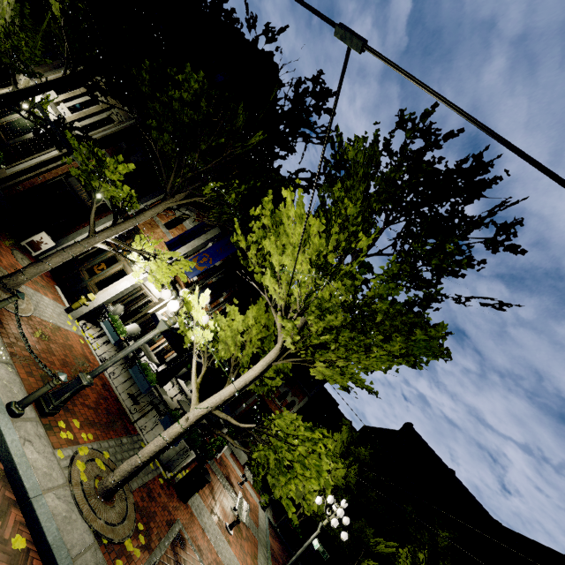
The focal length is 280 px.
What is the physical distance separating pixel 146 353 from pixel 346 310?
9.81 meters

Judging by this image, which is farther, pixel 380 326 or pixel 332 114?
pixel 380 326

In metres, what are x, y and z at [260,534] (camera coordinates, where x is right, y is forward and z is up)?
(-1.00, 13.00, -11.60)

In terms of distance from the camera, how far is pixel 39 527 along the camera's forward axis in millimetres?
3801

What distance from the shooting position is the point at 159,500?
702cm

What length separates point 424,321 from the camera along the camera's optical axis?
572cm

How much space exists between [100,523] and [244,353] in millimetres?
3700

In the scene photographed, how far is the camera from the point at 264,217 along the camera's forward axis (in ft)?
21.6

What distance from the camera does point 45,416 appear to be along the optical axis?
526cm

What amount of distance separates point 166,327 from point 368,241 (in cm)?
446

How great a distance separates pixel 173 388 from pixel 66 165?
12.4 m

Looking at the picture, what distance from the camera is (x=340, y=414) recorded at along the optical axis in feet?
87.0

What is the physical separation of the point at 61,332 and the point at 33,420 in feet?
13.1

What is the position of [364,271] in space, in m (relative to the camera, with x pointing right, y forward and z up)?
(1.46, 5.04, 0.20)

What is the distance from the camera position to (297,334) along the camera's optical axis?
5172 mm

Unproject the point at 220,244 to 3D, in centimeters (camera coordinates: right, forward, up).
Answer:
(-251, 1141, 151)

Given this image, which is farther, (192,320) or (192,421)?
(192,320)

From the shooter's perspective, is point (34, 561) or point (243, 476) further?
point (243, 476)

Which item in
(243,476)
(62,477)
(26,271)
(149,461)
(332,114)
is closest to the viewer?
(332,114)

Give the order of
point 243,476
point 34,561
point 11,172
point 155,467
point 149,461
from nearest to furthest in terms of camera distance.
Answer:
point 34,561 → point 149,461 → point 155,467 → point 11,172 → point 243,476

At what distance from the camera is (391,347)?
5.00 metres

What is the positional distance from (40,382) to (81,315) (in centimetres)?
443

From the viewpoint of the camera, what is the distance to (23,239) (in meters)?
10.4
